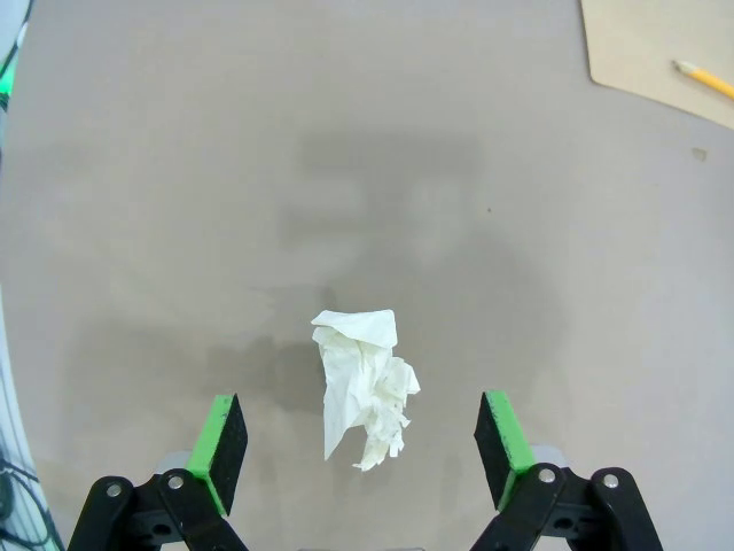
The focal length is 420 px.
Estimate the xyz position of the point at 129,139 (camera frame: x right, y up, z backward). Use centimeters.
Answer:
(-11.6, 7.2, -17.1)

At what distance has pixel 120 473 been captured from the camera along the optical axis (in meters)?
0.194

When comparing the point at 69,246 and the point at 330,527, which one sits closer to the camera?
the point at 69,246

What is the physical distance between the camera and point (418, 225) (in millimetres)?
179

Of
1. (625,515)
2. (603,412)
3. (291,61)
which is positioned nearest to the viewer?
(625,515)

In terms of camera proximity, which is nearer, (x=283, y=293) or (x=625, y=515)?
(x=625, y=515)

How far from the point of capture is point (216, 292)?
0.181 m

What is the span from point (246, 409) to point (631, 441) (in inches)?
8.39

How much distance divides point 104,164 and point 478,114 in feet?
0.596

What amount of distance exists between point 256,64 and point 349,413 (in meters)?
0.155

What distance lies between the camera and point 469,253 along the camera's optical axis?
18.0 cm

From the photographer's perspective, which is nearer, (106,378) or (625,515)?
(625,515)

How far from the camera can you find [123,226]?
0.177m

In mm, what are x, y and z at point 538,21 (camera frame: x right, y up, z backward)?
(86, 132, -166)

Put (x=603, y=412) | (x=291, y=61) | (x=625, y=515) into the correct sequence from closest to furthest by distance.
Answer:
(x=625, y=515)
(x=291, y=61)
(x=603, y=412)

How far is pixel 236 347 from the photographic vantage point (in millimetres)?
185

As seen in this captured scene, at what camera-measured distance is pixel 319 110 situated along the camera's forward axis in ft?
0.563

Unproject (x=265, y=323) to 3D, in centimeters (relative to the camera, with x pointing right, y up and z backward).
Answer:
(-4.6, -1.7, -18.3)

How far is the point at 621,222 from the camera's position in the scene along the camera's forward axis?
179 mm

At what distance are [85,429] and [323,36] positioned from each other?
244mm

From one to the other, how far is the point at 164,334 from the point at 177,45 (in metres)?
0.143

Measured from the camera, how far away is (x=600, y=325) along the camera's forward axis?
186 millimetres

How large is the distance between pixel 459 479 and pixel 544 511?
12.8 cm
